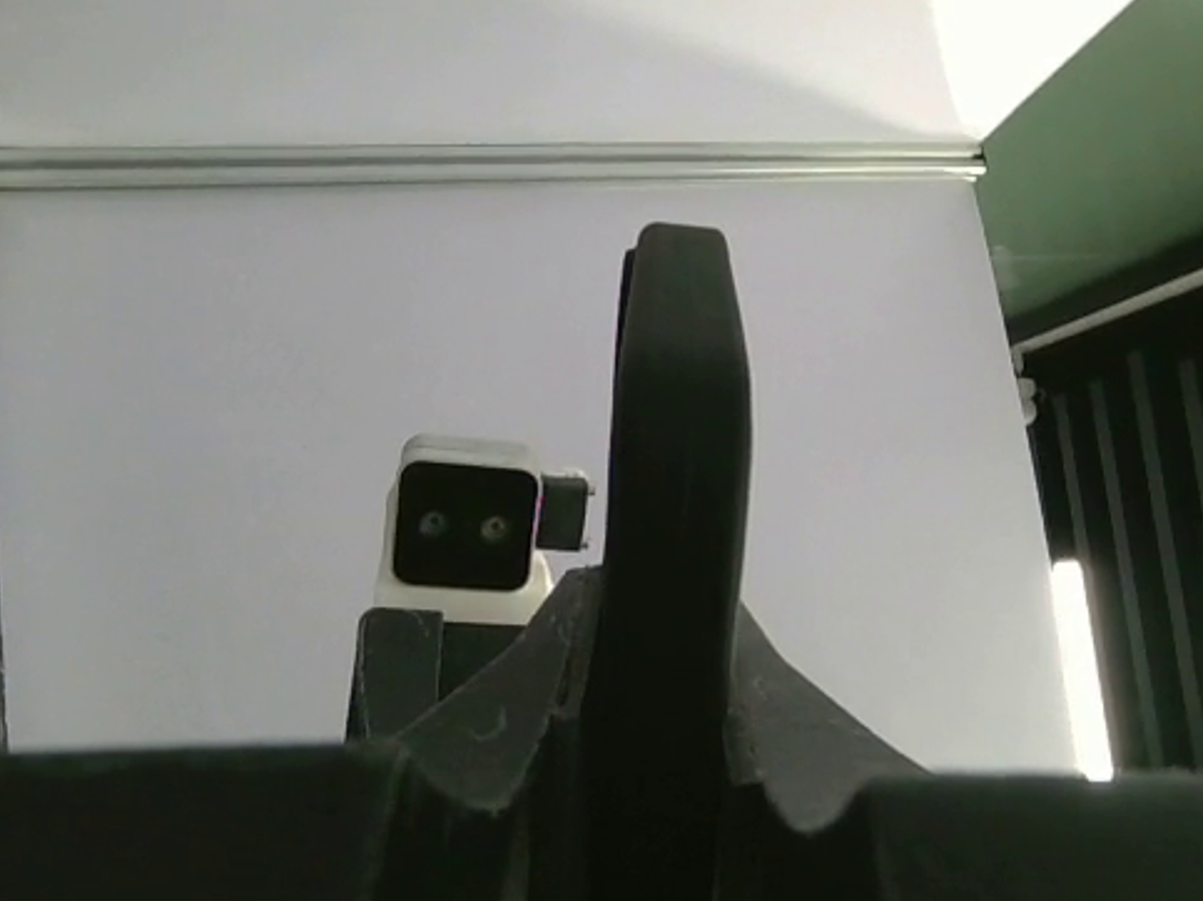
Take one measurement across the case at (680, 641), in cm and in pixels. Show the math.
True span: about 1.2 cm
Endpoints: (597, 635), (731, 645)
Apparent span = sqrt((731 - 597)^2 + (645 - 635)^2) = 134 px
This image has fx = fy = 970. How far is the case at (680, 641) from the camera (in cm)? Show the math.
Distance = focal length * true span / apparent span = 970 * 1.2 / 134 = 8.7 cm
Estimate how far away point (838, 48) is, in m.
0.828
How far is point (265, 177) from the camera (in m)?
0.856
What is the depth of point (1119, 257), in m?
2.131
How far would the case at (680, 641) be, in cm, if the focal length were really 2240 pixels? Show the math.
Distance = focal length * true span / apparent span = 2240 * 1.2 / 134 = 20.1 cm
